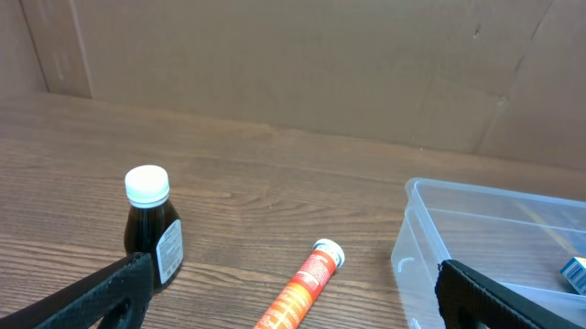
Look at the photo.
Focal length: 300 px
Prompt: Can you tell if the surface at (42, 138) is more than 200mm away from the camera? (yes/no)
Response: Yes

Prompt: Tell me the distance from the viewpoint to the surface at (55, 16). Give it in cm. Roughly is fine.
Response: 54cm

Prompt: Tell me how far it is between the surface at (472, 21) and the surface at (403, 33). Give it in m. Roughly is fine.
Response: 0.12m

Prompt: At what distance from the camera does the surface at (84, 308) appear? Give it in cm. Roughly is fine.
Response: 7cm

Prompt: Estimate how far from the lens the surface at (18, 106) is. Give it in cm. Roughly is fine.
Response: 54cm

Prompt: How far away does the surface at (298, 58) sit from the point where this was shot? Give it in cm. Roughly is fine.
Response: 55cm

